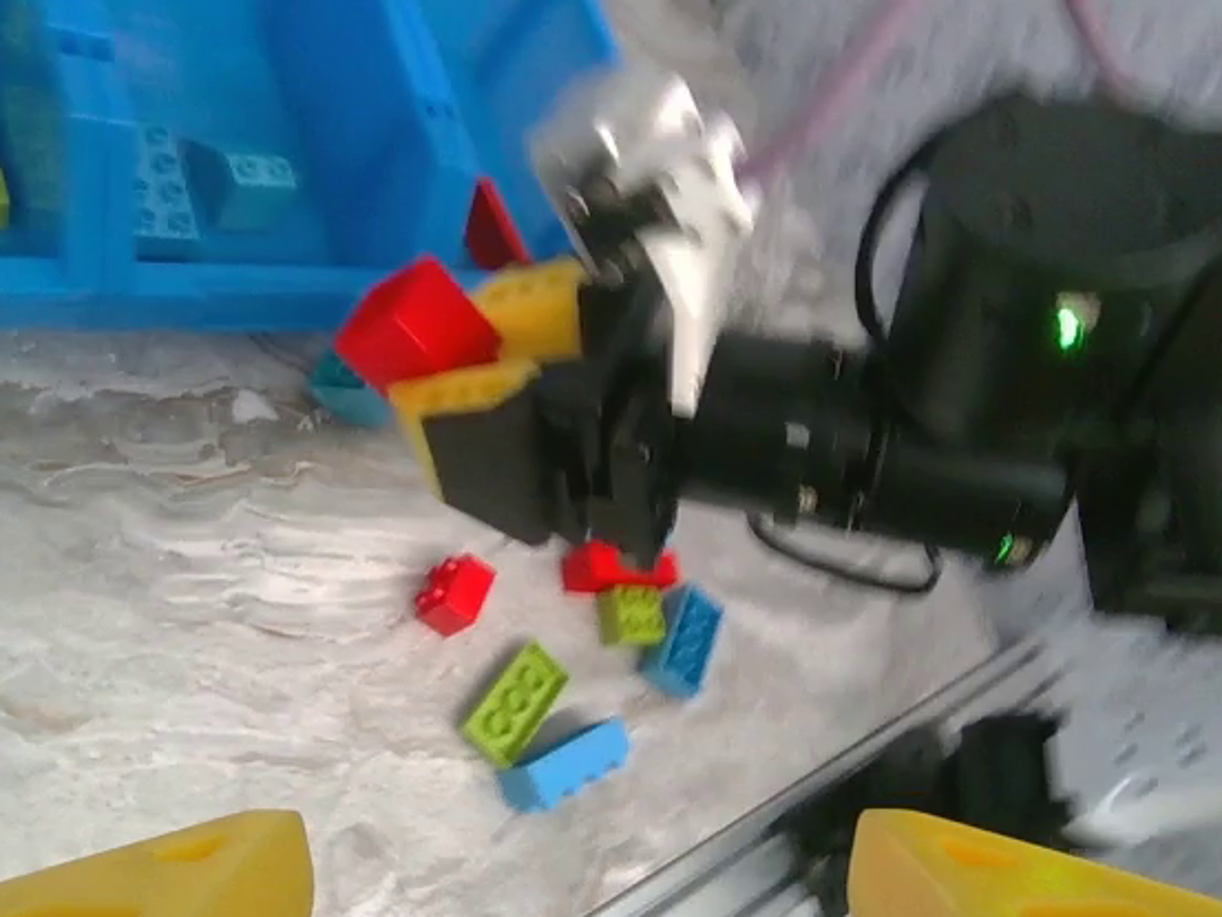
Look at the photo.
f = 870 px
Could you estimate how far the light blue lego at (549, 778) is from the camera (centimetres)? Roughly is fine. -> around 42 centimetres
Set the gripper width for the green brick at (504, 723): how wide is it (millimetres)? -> around 31 millimetres
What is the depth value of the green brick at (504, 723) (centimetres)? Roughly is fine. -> around 44 centimetres
